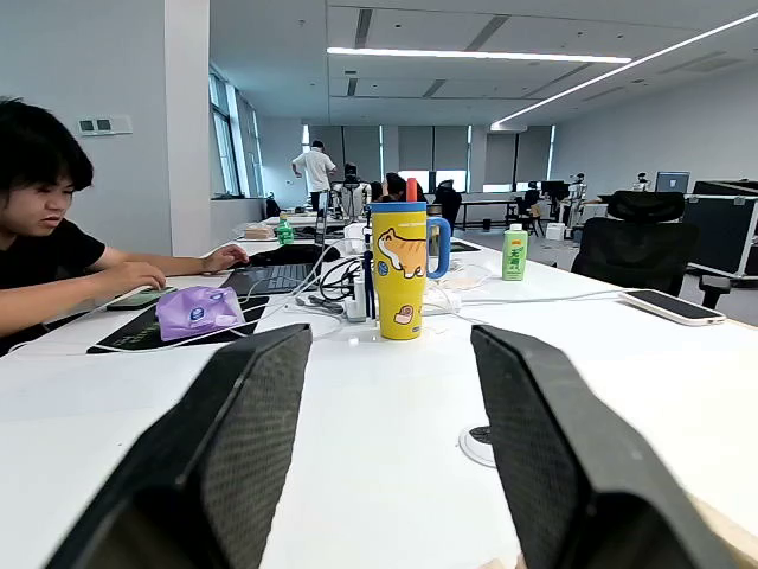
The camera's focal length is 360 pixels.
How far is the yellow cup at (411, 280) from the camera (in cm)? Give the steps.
Real size ≈ 20.3 cm
Endpoints: (409, 202), (414, 336)
Apparent size = sqrt((414 - 409)^2 + (336 - 202)^2) = 134 px
Distance from the camera = focal length * real size / apparent size = 360 * 20.3 / 134 = 54.5 cm
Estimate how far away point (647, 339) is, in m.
0.536
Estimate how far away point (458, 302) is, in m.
0.689
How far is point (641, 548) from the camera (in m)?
0.049
